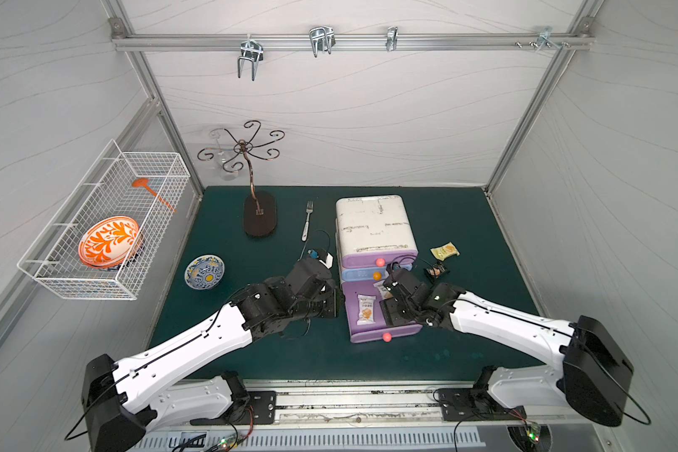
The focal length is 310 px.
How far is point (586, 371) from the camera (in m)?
0.41
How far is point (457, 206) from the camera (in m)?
1.20
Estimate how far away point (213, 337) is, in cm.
46.2
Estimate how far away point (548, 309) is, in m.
0.97
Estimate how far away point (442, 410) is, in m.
0.74
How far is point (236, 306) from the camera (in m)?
0.50
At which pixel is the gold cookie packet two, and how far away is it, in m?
(442, 253), 1.031 m
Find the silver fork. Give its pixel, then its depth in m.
(309, 208), 1.162 m
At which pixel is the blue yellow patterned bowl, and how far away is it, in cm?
(204, 272), 97.5 cm
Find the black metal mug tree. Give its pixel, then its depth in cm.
(259, 212), 112.9 cm
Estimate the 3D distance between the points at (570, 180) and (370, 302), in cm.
66.5
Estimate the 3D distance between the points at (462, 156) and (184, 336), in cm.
107.6
